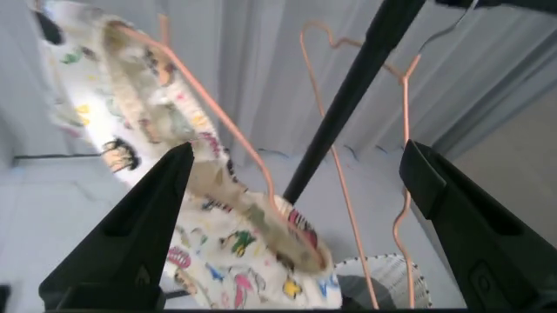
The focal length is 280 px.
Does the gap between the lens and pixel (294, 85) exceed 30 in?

Yep

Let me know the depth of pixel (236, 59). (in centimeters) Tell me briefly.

The distance between the lens and pixel (236, 59) is 92.3 cm.

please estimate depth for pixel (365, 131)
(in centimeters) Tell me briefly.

From the viewpoint of this photo, pixel (365, 131) is 139.1 cm away.

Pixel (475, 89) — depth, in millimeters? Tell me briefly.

The distance from the camera to pixel (475, 89) is 1239 mm.

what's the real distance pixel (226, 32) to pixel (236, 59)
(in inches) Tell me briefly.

The estimated distance from pixel (236, 59) to pixel (226, 32) is 4.0 in.

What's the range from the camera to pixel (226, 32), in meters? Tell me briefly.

The camera sees pixel (226, 32) at a depth of 0.838 m.

